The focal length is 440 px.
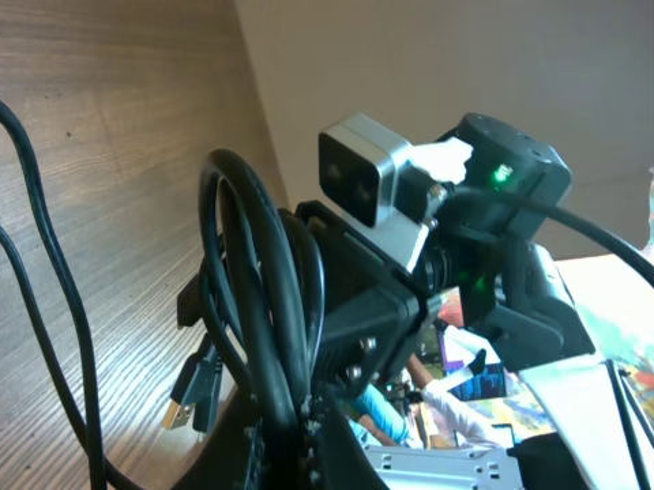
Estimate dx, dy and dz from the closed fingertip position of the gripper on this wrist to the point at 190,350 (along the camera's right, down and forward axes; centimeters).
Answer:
(-16.3, 9.9, 44.9)

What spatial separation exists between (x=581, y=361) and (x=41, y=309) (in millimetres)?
407

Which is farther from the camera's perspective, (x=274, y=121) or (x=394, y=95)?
(x=274, y=121)

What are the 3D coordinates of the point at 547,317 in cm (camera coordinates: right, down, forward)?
(13.6, 4.6, 28.8)

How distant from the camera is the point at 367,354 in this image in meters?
0.217

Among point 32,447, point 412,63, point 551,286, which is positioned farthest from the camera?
point 412,63

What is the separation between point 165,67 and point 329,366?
1.647 ft

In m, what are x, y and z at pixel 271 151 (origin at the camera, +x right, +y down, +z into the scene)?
(-0.113, -0.188, 0.887)

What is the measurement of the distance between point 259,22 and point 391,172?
2.442 ft

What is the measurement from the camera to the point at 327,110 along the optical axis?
85.8 cm

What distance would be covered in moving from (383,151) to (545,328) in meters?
0.162

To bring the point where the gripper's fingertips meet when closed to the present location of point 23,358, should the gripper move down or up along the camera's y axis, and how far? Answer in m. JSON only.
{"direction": "down", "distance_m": 0.056}

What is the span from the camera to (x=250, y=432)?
0.069 meters

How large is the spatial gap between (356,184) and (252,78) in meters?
0.714

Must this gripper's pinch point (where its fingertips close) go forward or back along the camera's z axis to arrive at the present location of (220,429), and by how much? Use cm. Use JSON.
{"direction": "back", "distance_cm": 2.7}

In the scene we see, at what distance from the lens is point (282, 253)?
0.278 feet

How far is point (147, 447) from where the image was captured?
17.62 inches

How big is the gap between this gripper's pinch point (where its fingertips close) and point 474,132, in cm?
21.5

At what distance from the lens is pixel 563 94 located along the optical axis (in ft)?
2.571

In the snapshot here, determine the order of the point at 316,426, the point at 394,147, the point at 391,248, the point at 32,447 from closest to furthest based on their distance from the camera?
the point at 316,426 → the point at 394,147 → the point at 391,248 → the point at 32,447

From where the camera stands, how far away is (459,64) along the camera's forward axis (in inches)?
31.05

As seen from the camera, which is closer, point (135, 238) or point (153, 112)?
point (135, 238)

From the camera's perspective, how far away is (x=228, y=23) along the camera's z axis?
767 millimetres

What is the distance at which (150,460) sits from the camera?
1.476ft

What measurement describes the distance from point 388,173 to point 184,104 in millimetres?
490

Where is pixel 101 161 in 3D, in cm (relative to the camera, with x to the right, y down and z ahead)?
(-23.2, -8.6, 43.4)

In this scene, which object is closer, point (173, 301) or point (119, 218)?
point (119, 218)
